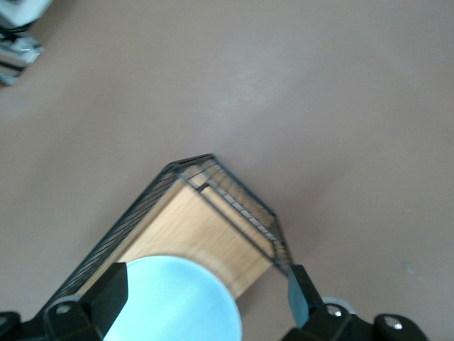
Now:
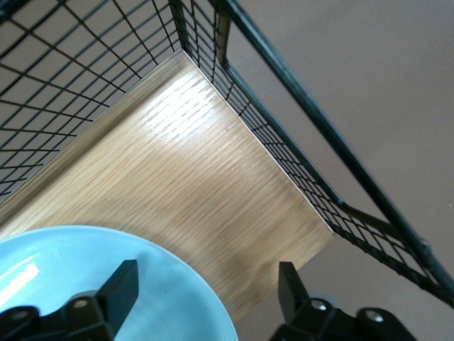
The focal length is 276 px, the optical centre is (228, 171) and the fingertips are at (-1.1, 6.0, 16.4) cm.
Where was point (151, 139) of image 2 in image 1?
[182, 212]
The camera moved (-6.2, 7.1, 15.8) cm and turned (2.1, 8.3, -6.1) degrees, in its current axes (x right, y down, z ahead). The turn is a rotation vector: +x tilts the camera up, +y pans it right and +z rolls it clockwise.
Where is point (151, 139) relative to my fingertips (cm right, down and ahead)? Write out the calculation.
In image 1: (182, 212)
Lens distortion: small
Without the rotation = (182, 212) rotated by (-2.1, -8.3, 6.1) degrees = (134, 217)
Shift in y = 217 − 139 = 78 px
Pixels from centre = 217 − 171 = 46 px
Depth = (focal length × move down − pixels from centre × move ahead) / shift = (276 × 7.1 − 46 × 15.8) / 78 = (1959.6 − 726.8) / 78 = 1232.8 / 78 = 15.8 cm
Right of the camera = (x − centre x) × depth / focal length = (151 − 228) × 15.8 / 276 = -4.4 cm
Down from the camera = (y − centre y) × depth / focal length = (139 − 171) × 15.8 / 276 = -1.8 cm
From the fingertips = (right, down, depth) − fingertips = (-4.4, -1.8, 15.8) − (-1.1, 6.0, 16.4) = (-3.3, -7.8, -0.6) cm
Would the fingertips close on that exact spot? no
